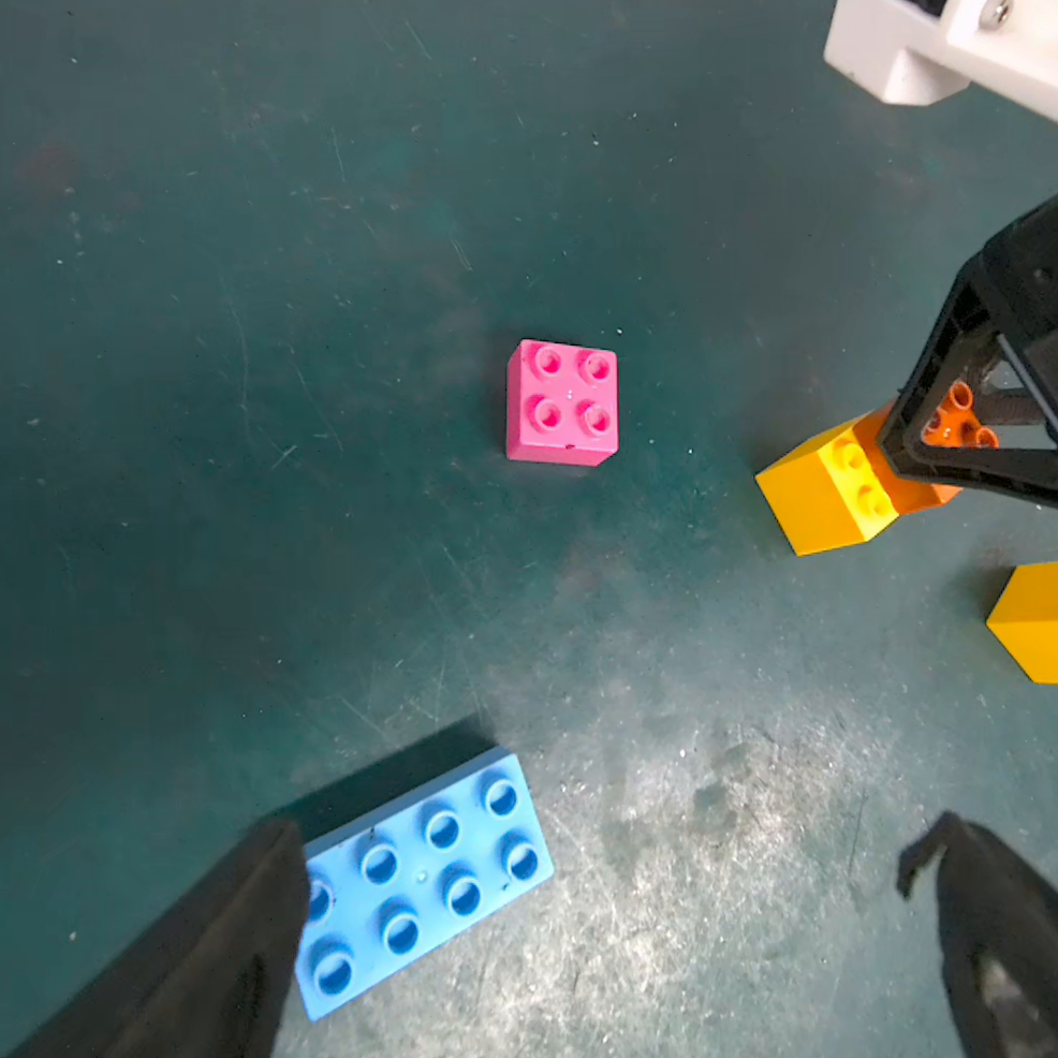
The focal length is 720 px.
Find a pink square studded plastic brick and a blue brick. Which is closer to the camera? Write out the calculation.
Pink square studded plastic brick: at (561, 379), depth ~ 22.0 cm
Blue brick: at (447, 852), depth ~ 17.6 cm
Comparison: 17.6 < 22.0
Closer to the camera: blue brick
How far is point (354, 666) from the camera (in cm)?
19.8
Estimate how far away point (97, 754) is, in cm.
17.3
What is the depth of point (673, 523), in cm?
24.3
